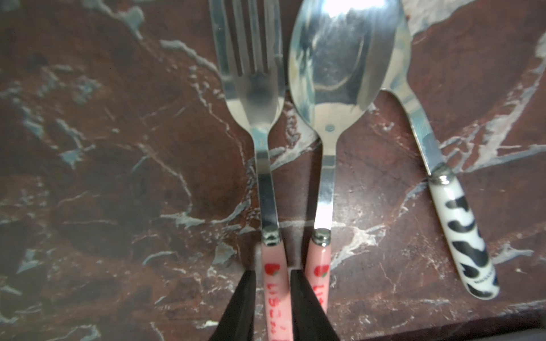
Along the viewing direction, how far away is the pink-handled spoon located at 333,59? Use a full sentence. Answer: The scene depth at the pink-handled spoon located at 333,59 is 6.7 centimetres.
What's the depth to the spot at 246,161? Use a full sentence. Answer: The spot at 246,161 sits 8.3 centimetres from the camera.
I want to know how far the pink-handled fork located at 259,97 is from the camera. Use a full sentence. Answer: In camera coordinates, the pink-handled fork located at 259,97 has a depth of 7.5 centimetres.
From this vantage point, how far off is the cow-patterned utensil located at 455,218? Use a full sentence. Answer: The z-distance from the camera to the cow-patterned utensil located at 455,218 is 8.8 centimetres.
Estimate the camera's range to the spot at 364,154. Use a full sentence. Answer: The spot at 364,154 sits 8.6 centimetres from the camera.
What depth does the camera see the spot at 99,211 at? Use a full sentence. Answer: The spot at 99,211 has a depth from the camera of 8.6 centimetres.
